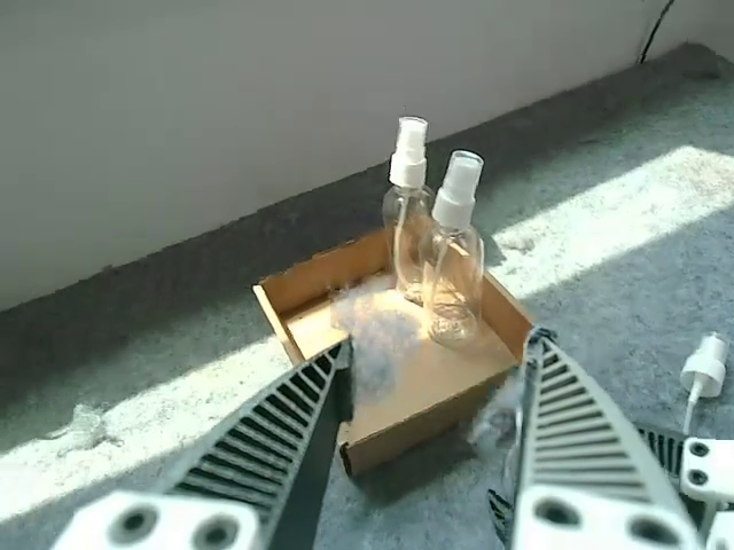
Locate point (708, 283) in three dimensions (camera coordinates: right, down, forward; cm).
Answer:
(26.0, 0.6, 39.5)

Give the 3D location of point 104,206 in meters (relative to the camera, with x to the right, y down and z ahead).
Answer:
(-0.221, -0.058, 0.440)

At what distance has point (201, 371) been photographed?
389 millimetres

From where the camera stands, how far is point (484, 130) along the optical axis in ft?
1.87

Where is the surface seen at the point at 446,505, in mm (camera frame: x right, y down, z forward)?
(47, 136, 306)

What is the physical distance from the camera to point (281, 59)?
0.43 m

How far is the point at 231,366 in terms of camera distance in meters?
0.39

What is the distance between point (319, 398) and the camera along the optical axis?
11.2 cm

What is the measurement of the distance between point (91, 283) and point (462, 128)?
405mm

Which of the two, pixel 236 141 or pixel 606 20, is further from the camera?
pixel 606 20

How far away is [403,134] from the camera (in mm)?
327

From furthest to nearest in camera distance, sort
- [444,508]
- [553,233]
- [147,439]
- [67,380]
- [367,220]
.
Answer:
[367,220], [553,233], [67,380], [147,439], [444,508]

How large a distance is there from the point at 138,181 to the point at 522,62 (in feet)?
1.33

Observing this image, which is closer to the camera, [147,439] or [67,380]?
[147,439]

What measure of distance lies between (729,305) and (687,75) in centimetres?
35.6

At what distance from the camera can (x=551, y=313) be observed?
39.1 cm

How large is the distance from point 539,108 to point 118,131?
43.5 cm

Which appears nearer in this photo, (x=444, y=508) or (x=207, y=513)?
(x=207, y=513)

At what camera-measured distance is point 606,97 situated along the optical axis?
0.59m

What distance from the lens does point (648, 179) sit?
0.48 m

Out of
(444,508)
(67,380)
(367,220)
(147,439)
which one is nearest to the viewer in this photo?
(444,508)

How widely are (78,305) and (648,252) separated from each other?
1.579ft

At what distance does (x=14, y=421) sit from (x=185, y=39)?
0.31 meters
